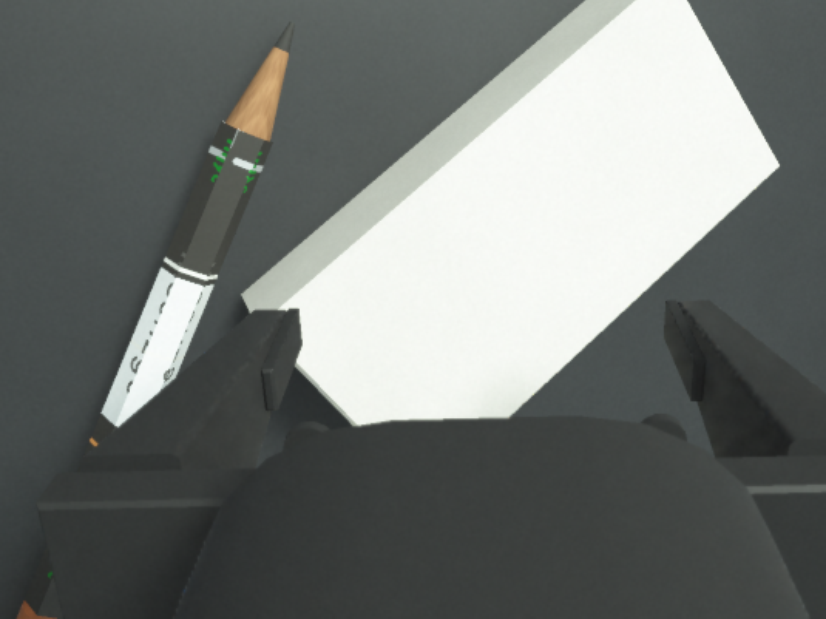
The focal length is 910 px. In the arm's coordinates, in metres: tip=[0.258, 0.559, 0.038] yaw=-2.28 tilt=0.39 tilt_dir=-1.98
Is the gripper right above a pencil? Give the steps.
Pencil: pixel (187, 272)
Where the gripper would land: (424, 274)
Offset right in the picture ≈ -0.042 m
Offset up in the picture ≈ 0.002 m
Picture right, in the arm's axes = (cos(yaw), sin(yaw)) = (cos(-2.28), sin(-2.28)) = (-0.651, -0.759)
Picture up, in the arm's axes = (-sin(yaw), cos(yaw)) = (0.759, -0.651)
Move = offset right × picture right + offset up × picture up = -0.042 × (-0.651, -0.759) + 0.002 × (0.759, -0.651) = (0.029, 0.031) m
New position = tip + move = (0.258, 0.559) + (0.029, 0.031) = (0.287, 0.590) m
Length of the move = √(0.029² + 0.031²) = 0.042 m
Lined up (within 0.02 m)? 0.042 ≥ 0.02, so no
